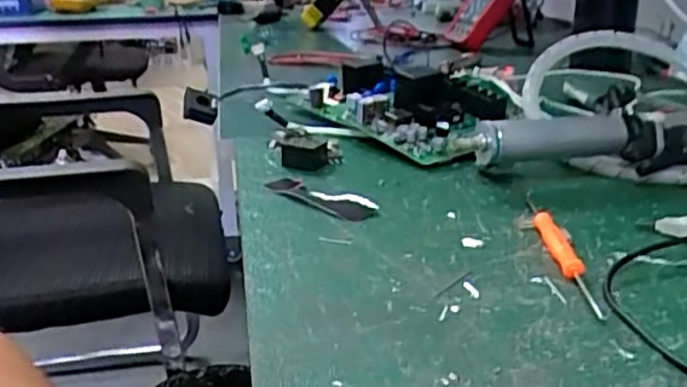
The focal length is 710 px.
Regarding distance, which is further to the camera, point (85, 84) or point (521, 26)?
point (85, 84)

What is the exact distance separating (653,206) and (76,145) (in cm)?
207.4

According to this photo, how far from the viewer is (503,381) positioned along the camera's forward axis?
304 mm

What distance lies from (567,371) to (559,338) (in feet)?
0.09

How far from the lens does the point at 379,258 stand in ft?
1.39

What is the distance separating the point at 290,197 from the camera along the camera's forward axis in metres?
0.52

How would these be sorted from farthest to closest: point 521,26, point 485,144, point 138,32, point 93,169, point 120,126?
1. point 120,126
2. point 138,32
3. point 521,26
4. point 93,169
5. point 485,144

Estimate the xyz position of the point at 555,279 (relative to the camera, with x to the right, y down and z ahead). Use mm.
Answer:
(118, 48, 396)

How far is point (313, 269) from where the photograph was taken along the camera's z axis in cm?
40.9

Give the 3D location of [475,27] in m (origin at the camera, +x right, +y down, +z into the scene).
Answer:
(0.232, -0.292, 1.246)

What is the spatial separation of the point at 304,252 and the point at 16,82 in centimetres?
245.4

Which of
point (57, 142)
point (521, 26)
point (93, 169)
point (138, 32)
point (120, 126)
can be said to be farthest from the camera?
point (120, 126)

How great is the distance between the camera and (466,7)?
1360 millimetres

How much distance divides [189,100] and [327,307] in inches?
20.43

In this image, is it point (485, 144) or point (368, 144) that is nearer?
point (485, 144)

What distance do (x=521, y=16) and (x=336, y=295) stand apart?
3.682ft

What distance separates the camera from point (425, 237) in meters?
0.45

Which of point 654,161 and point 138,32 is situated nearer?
point 654,161

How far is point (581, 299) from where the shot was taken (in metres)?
0.38

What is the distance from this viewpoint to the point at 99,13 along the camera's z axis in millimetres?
1776

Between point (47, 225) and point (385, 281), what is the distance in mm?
1072

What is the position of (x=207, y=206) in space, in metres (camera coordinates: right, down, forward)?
(-0.263, 0.025, 1.371)

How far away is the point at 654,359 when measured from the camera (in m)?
0.32
